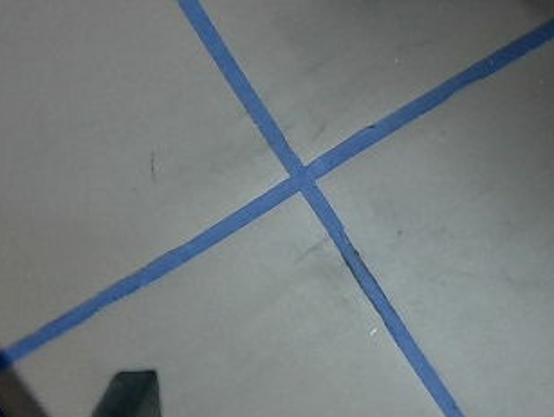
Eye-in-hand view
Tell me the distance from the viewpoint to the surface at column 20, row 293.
approximately 51.9 centimetres
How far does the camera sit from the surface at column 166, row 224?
approximately 49.9 centimetres
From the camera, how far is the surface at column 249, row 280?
approximately 50.2 centimetres
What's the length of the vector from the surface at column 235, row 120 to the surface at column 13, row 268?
approximately 16.0 centimetres
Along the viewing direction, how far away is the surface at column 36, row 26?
approximately 47.7 centimetres
